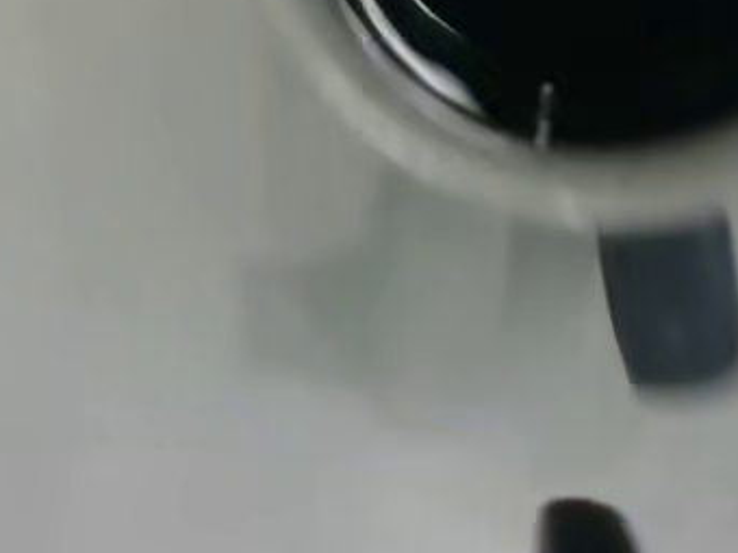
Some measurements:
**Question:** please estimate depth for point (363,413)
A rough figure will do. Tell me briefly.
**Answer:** Maybe 27 centimetres.

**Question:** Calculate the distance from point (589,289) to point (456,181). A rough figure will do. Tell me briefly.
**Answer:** About 3 centimetres apart.

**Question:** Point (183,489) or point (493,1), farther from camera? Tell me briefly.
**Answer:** Point (183,489) is more distant.

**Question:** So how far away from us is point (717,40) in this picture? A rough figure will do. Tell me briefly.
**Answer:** Roughly 23 centimetres.

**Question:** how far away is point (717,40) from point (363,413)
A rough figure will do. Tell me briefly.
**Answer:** Straight line: 10 centimetres.

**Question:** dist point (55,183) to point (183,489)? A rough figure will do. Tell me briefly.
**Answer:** Roughly 7 centimetres in a straight line.

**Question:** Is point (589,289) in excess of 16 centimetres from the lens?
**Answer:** yes

